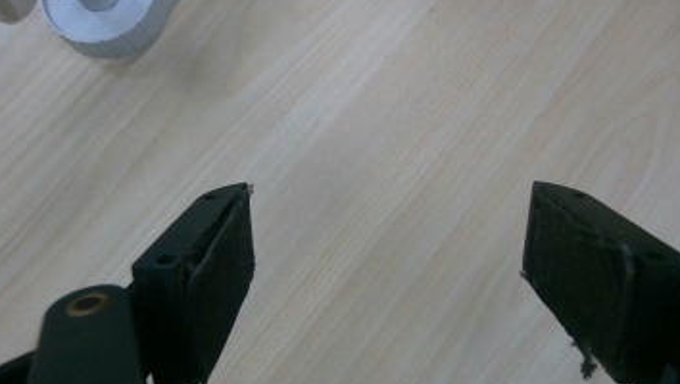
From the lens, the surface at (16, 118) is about 21.7cm away.
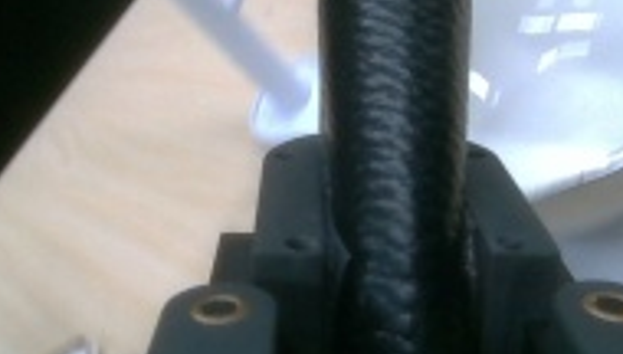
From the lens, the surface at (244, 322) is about 7.2cm away.
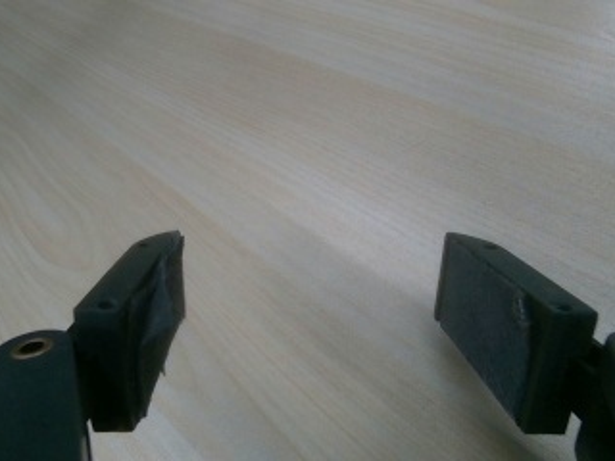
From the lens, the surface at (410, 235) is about 13.5cm away.
